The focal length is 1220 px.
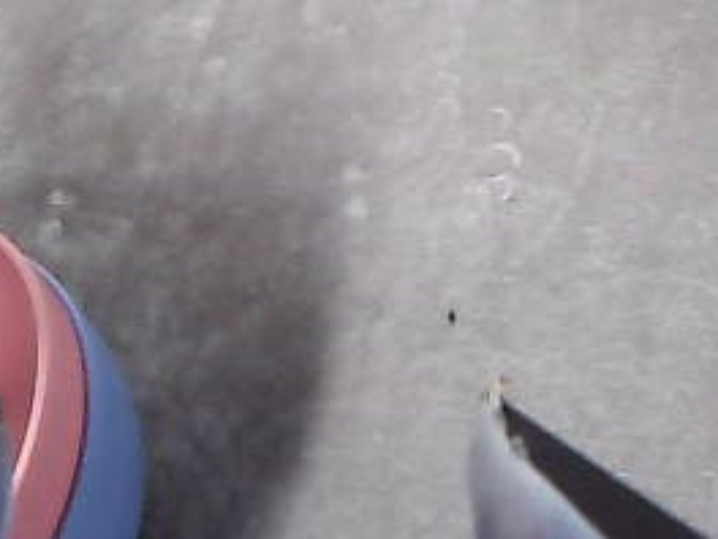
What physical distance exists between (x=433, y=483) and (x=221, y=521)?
2.62 inches

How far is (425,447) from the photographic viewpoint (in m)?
0.355

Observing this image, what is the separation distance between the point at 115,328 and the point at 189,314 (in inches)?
1.16

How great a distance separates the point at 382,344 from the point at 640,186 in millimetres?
89

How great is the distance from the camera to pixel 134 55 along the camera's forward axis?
0.479m

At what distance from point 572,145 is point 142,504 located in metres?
0.173

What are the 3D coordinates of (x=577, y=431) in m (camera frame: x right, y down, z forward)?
(0.058, 0.043, 0.341)

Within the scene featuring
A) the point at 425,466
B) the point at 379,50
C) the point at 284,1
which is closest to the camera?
the point at 425,466

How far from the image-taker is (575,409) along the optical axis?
1.127ft

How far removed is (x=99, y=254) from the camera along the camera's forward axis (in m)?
0.437

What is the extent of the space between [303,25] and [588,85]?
11.5 centimetres

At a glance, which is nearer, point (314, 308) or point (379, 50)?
point (314, 308)

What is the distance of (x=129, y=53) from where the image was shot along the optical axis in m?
0.480

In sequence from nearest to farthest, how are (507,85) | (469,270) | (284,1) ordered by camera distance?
(469,270) → (507,85) → (284,1)

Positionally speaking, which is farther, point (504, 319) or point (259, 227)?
point (259, 227)

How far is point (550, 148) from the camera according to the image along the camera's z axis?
1.259ft

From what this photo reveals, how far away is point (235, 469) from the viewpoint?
1.230 ft

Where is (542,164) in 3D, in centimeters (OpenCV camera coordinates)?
(5.6, -3.2, 38.2)

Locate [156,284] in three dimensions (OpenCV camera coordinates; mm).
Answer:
(-70, 5, 420)

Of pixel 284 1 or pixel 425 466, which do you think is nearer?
pixel 425 466

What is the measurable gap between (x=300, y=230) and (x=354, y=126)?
42 mm

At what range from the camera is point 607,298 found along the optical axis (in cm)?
35.4

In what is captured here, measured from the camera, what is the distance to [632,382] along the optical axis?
341mm
